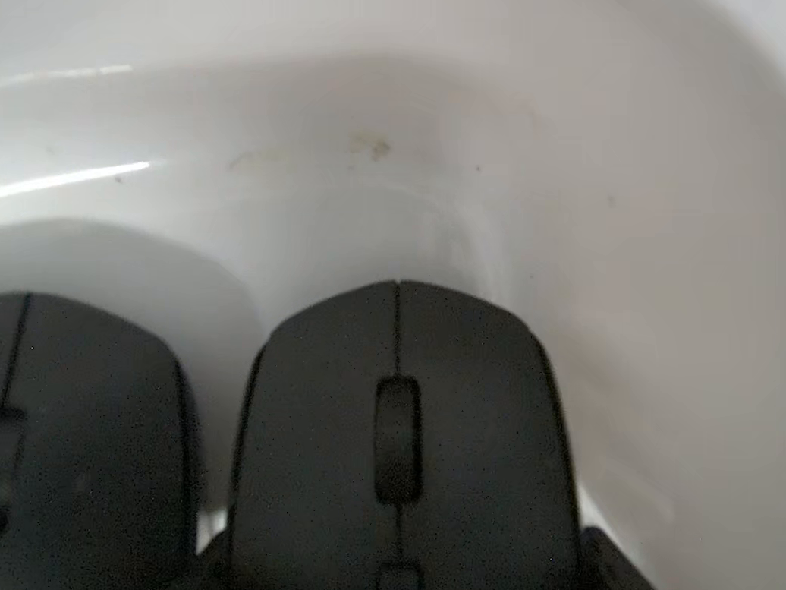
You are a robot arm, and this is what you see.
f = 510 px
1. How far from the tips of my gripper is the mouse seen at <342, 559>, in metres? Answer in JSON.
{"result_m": 0.021}
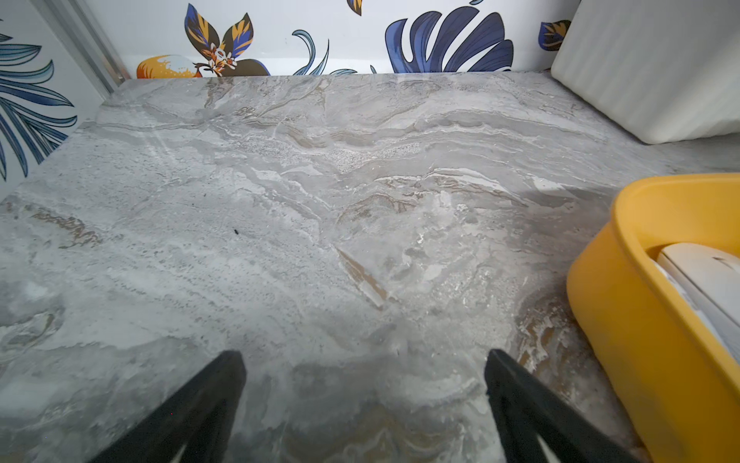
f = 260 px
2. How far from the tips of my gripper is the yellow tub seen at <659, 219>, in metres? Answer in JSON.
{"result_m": 0.188}
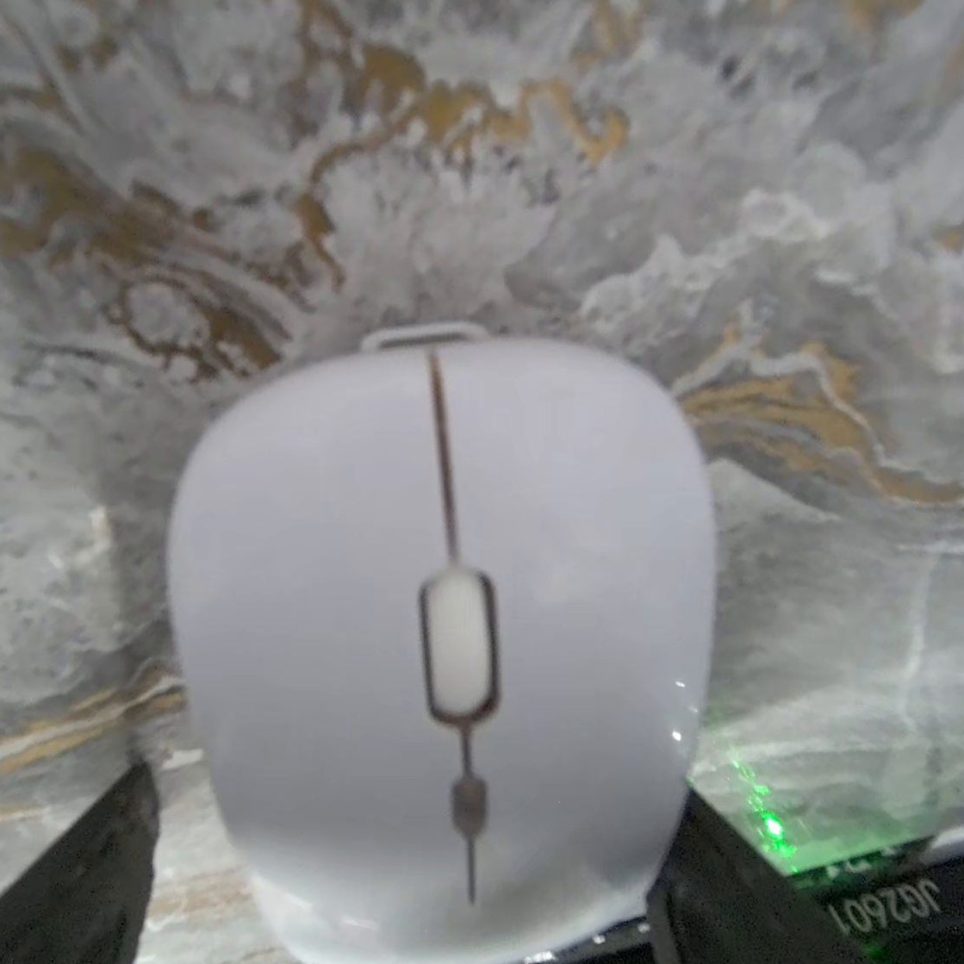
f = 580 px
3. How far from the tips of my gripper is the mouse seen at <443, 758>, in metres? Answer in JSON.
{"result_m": 0.032}
